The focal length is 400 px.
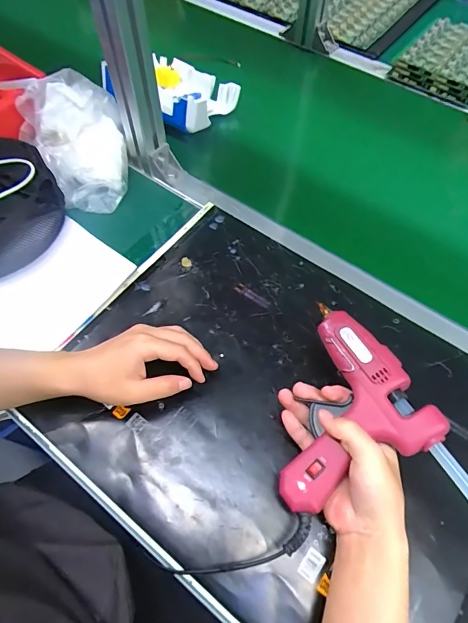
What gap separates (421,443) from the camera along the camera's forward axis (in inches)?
12.86

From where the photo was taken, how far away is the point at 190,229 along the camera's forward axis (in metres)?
0.55

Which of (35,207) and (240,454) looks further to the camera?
(35,207)

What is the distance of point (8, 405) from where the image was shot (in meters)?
0.40

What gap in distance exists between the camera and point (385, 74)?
2.351 feet

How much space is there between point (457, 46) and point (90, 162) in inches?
26.56

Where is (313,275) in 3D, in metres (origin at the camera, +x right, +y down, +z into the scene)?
(0.101, -0.046, 0.506)

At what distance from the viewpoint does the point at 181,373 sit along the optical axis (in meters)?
0.40

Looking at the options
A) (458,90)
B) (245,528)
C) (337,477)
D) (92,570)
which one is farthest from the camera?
(458,90)

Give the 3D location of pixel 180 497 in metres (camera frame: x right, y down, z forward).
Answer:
(-0.052, 0.181, 0.385)

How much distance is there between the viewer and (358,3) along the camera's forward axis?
834 mm

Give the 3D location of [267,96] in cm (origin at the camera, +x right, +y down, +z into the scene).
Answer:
(6.4, -40.8, 75.3)

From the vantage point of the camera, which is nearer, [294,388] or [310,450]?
[310,450]

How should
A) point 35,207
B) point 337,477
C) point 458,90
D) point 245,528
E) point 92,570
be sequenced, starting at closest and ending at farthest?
point 337,477
point 245,528
point 92,570
point 35,207
point 458,90

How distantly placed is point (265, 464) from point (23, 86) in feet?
2.03

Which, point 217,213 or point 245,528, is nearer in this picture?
point 245,528

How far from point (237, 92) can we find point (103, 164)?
279mm

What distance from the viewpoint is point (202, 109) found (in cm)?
62.0

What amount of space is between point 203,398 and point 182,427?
3.7cm

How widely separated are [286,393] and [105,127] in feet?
1.55

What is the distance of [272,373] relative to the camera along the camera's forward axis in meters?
0.45

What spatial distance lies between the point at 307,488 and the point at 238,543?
0.10 meters

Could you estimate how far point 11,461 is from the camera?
898 millimetres
